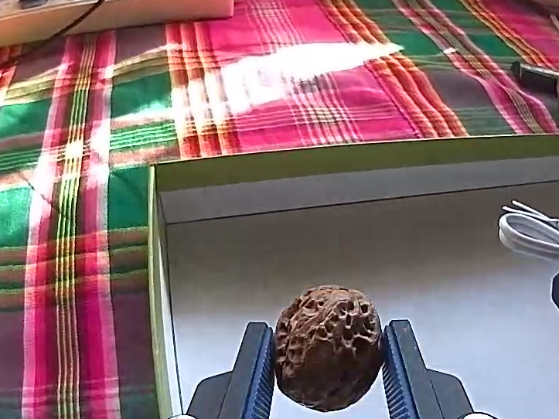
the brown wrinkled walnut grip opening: 26 mm
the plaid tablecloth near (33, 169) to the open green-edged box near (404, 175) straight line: 182 mm
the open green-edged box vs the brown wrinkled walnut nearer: The brown wrinkled walnut
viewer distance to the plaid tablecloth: 207 mm
